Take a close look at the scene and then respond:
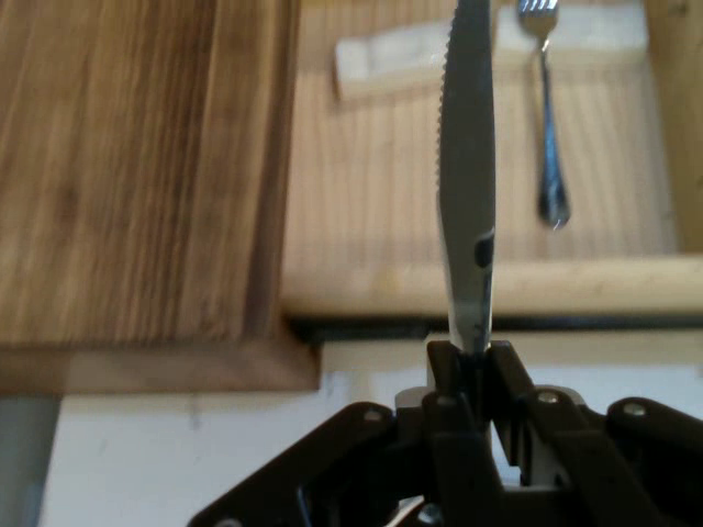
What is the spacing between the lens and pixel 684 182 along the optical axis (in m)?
0.431

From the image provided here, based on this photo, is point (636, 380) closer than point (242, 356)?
No

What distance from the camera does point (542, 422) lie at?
0.415 ft

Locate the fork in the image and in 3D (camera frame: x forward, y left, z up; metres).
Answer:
(546, 122), at (0.470, -0.137, 0.099)

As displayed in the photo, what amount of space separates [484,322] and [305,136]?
361mm

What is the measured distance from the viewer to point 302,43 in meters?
0.535

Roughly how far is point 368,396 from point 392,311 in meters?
0.100

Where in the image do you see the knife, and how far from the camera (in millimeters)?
(467, 165), 149 millimeters

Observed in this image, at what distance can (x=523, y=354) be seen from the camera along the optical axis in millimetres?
444

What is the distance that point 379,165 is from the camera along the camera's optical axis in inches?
19.16

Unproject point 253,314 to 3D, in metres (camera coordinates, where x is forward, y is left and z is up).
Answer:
(0.339, 0.051, -0.026)

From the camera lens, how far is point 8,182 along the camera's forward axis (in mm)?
394

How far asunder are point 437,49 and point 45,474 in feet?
1.364

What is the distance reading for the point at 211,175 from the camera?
14.66 inches

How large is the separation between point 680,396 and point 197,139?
1.101 feet

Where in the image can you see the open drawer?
(363, 210)

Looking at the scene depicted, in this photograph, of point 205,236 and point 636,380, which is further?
point 636,380

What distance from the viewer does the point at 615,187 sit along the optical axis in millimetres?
453

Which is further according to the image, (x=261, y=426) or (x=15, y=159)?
(x=261, y=426)

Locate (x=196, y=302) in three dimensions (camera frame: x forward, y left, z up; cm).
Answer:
(34.6, 8.1, -2.1)
